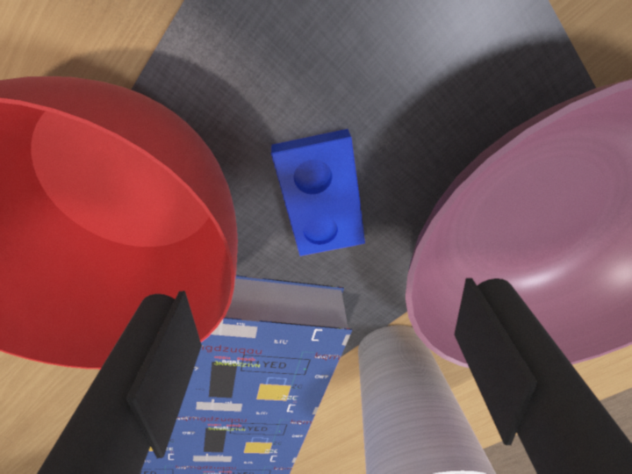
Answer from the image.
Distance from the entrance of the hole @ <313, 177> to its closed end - 0.6 cm
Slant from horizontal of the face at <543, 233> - 0°
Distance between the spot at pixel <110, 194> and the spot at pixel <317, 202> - 10.4 cm
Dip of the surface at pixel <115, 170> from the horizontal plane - 0°
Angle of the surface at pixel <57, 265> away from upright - 16°
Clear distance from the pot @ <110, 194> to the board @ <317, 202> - 2.4 cm
